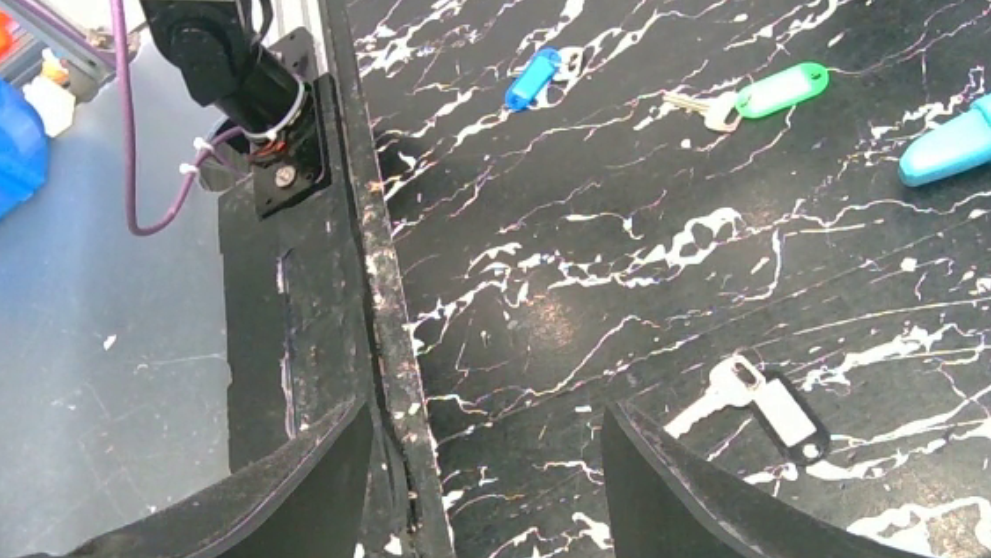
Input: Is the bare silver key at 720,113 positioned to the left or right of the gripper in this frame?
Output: right
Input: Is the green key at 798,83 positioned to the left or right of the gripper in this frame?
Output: right
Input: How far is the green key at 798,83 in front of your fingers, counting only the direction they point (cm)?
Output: approximately 25.9 centimetres
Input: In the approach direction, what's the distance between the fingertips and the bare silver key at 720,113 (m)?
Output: approximately 0.263 metres
